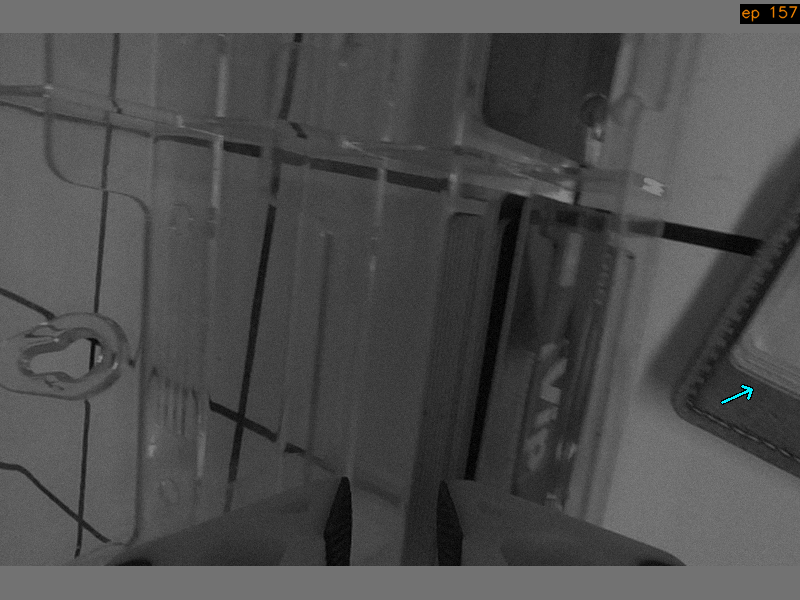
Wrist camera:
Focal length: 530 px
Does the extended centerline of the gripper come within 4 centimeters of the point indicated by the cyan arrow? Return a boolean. false
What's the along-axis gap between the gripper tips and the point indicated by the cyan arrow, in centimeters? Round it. 2 centimeters
